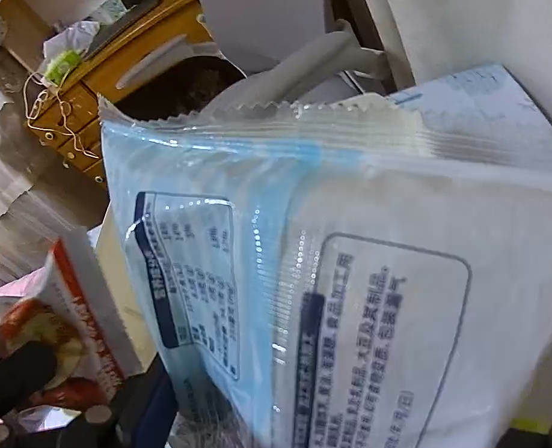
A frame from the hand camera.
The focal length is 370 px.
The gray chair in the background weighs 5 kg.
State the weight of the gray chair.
5 kg
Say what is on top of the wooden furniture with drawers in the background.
A plastic bag and a bright green item are on top of it.
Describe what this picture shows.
A blue and white plastic package with printed Chinese text is seen up close, with a red packet at the left and a gray chair and wooden drawers behind.
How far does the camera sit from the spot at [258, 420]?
~7.7 cm
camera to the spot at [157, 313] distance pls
~9.2 cm
